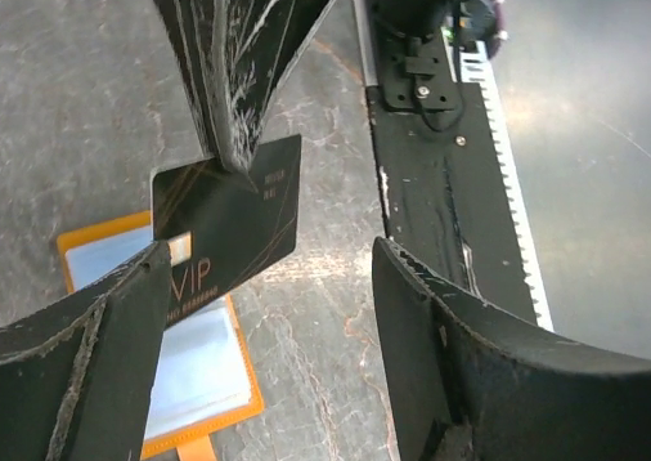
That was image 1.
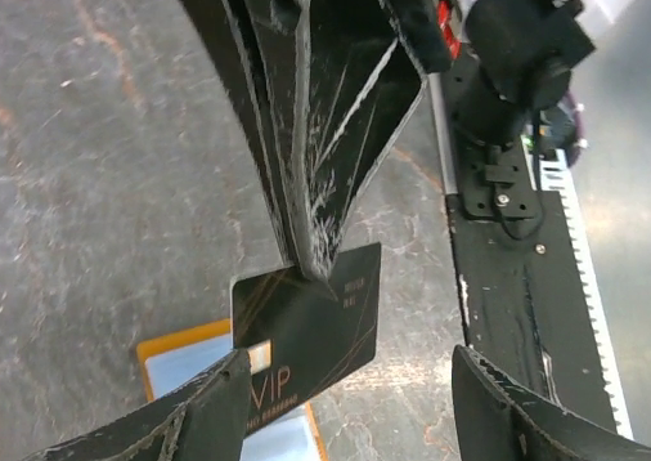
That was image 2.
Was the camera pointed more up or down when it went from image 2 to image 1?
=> Down
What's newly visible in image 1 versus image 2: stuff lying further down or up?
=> Down
